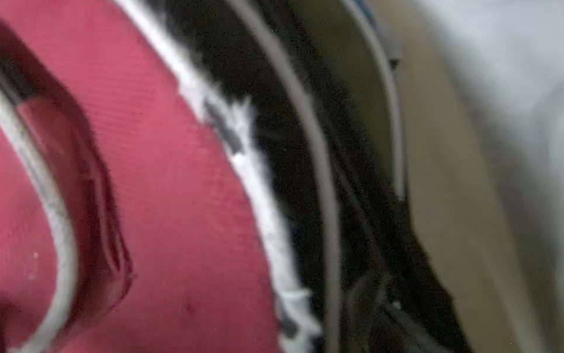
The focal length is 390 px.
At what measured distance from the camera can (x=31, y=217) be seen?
0.078m

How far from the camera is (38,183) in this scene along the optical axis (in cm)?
7.5

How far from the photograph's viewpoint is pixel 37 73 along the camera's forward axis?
0.078 metres

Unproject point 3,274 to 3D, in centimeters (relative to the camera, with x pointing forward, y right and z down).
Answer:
(8.2, -6.4, 2.2)

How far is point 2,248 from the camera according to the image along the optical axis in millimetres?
81

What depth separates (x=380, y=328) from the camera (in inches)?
4.12

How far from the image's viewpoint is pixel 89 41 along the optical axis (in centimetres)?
7.5

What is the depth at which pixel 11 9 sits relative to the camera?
7.6 cm

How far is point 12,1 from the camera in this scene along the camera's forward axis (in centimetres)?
7.6

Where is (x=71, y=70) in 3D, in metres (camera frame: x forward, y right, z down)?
(0.077, -0.046, -0.021)

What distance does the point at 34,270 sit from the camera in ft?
0.264
